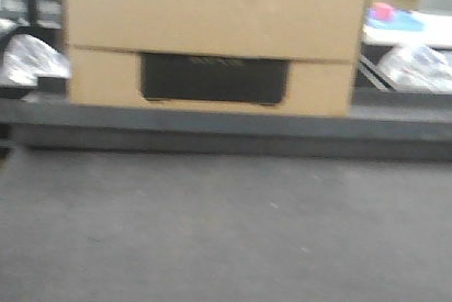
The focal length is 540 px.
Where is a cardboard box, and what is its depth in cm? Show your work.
Pixel: (195, 47)
Edges: (68, 49), (359, 49)
Size in pixels = 359 − 68 = 291 px
Physical size ≈ 46.3 cm
Depth = focal length × physical size / size in pixels = 540 × 46.3 / 291 = 85.9 cm
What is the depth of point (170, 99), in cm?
88.3
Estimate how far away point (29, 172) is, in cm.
83.6
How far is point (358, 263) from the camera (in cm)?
68.1
